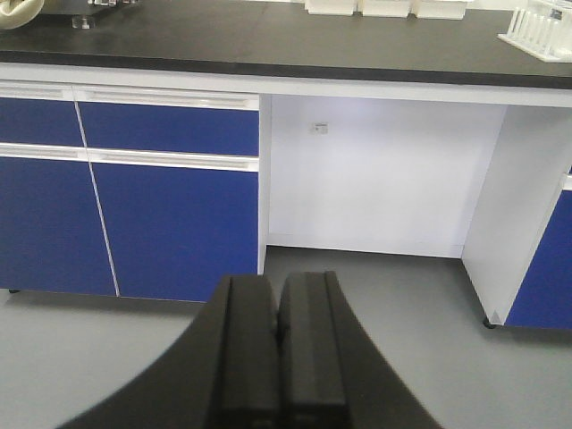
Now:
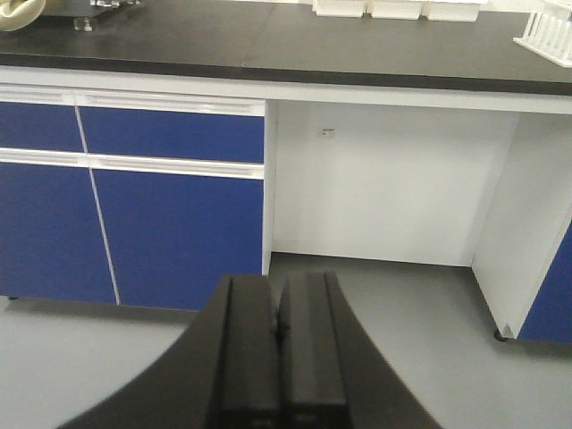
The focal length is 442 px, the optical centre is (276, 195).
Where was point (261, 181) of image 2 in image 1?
[256, 174]
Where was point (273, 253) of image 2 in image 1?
[268, 246]
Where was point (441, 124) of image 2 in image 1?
[431, 119]
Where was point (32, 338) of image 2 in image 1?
[33, 330]
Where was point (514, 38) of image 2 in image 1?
[499, 35]
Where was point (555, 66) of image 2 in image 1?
[537, 61]
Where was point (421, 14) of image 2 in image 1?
[410, 12]
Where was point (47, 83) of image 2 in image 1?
[48, 79]
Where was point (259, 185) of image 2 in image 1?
[254, 178]
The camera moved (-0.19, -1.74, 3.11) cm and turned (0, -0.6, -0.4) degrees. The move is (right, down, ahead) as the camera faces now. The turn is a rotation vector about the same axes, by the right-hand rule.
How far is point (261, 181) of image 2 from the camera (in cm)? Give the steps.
Same point in image 1: (256, 174)
Lens distortion: small
With the camera's turn undone = (256, 174) rotated by (0, 0.6, 0.4) degrees = (261, 174)
Disparity in y = 174 - 181 = -7 px, too small to triangulate
Depth: about 98.1 cm
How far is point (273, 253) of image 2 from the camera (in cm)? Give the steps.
Same point in image 1: (268, 246)
Lens distortion: small
With the camera's turn undone = (268, 246) rotated by (0, 0.6, 0.4) degrees = (272, 246)
Disparity in y = 246 - 253 = -7 px, too small to triangulate
Depth: about 144.1 cm
